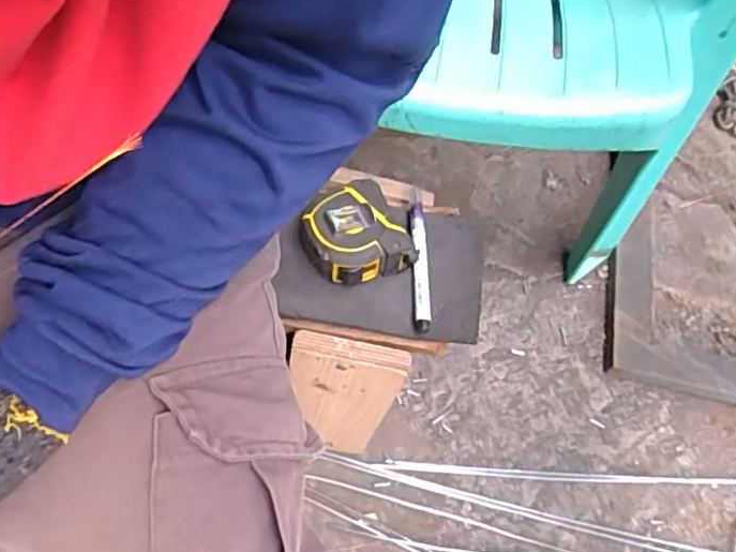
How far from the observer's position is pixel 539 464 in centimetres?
76.4

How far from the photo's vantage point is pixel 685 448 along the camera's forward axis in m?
0.80

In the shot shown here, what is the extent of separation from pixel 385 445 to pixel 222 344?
0.49 m

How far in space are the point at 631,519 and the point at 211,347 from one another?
0.63 m

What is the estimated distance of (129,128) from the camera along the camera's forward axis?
0.838 feet

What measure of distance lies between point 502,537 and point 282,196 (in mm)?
579

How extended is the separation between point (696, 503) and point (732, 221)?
426 millimetres

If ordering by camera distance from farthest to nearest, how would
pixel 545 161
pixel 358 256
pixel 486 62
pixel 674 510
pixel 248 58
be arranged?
pixel 545 161, pixel 674 510, pixel 486 62, pixel 358 256, pixel 248 58

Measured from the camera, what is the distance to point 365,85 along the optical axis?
10.79 inches

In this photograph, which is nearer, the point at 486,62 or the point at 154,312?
the point at 154,312

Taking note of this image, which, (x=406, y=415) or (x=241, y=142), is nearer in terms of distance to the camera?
(x=241, y=142)

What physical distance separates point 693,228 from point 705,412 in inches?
10.71

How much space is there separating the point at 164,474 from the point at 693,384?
2.415 ft

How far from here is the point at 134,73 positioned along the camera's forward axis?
0.768 ft

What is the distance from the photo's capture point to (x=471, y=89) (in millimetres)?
586

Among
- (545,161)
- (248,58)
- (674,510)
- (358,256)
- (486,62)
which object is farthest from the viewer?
(545,161)

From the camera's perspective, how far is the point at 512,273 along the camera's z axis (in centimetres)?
89.7

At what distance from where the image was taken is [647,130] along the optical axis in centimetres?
57.7

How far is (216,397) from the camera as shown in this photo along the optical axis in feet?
0.92

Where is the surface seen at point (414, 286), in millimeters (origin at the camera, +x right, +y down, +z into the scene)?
(35, 8, 519)

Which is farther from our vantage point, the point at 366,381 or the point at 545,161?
the point at 545,161

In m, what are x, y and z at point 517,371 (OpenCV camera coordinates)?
(0.184, 0.120, 0.823)

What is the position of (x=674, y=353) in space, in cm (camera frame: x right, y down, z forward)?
(38.1, 9.7, 84.3)
